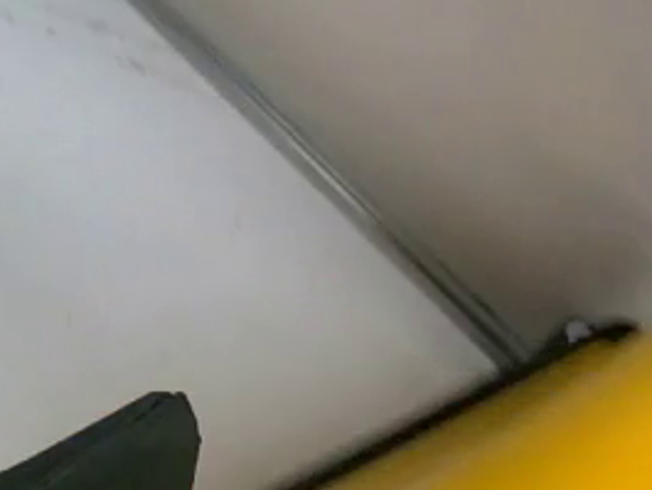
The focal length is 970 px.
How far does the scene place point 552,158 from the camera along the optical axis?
1.808 feet

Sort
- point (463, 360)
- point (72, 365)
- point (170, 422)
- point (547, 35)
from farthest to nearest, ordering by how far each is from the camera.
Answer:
point (463, 360)
point (547, 35)
point (72, 365)
point (170, 422)

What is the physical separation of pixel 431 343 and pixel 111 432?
460mm

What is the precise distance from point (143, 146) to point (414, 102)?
15.6cm

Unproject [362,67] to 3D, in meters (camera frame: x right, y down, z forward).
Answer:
(0.022, -0.100, 0.560)

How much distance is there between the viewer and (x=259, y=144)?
0.557m

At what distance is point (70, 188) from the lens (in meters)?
0.468

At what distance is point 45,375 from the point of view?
0.420m

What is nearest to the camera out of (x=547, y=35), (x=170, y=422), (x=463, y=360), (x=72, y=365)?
(x=170, y=422)

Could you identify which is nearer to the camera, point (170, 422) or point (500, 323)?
point (170, 422)

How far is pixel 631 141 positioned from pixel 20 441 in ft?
1.127

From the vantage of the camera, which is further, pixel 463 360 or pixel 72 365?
pixel 463 360

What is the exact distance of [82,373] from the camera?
1.411 ft

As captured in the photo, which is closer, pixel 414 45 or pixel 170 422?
pixel 170 422

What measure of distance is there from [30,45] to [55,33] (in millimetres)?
17

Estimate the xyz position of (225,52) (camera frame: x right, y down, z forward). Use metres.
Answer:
(-0.057, -0.112, 0.588)

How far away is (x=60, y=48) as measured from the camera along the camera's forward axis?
500 millimetres

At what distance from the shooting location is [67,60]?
0.500 metres

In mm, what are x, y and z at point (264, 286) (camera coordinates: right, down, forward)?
(-31, 22, 513)

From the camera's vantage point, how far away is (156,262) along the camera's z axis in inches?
18.84

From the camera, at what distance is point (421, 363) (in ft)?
1.843

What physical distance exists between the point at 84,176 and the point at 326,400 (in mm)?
161

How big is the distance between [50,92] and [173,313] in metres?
0.120
